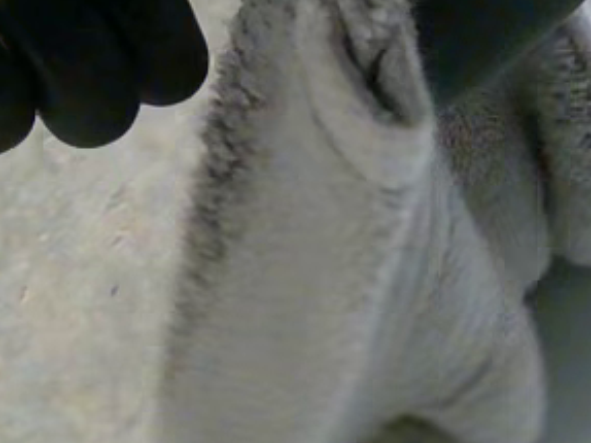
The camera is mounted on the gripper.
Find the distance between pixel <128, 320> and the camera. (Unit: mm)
586mm.
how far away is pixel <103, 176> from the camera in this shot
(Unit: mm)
571mm.
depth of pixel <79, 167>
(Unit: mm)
563mm.
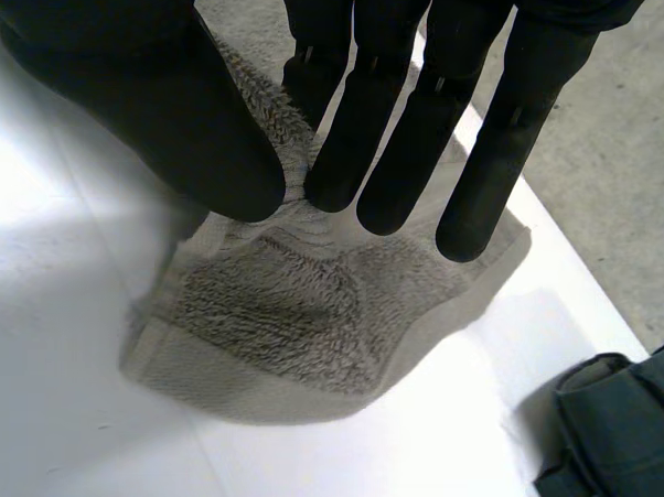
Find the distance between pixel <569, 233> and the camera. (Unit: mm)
555mm.
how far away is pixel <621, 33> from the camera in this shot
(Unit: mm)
484mm.
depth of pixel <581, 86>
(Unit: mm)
515mm.
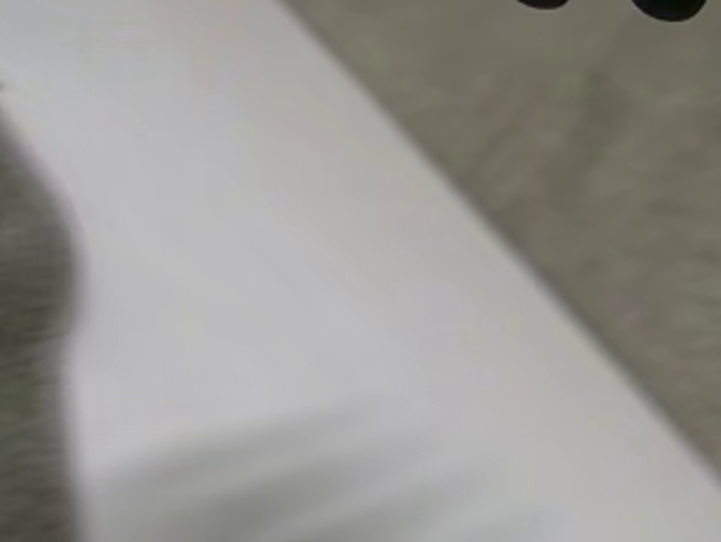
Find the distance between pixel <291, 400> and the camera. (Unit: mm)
365mm.
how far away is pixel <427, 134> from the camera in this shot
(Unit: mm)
667mm.
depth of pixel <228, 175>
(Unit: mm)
466mm.
